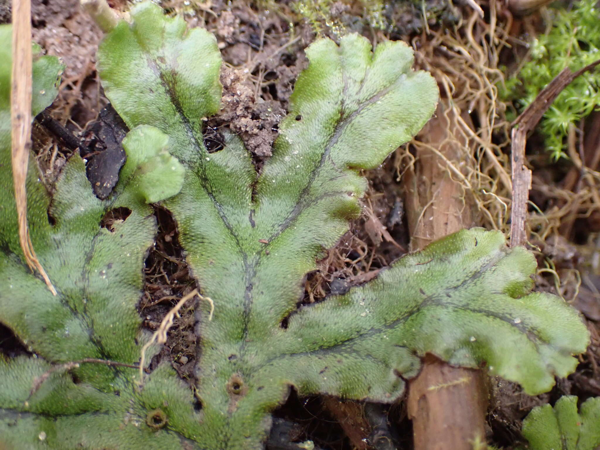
**How far off is the thin brown root near (168,324) from whoever took this picture? In centimeters, please. Roughly is fine. Return JSON.**
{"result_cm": 7}

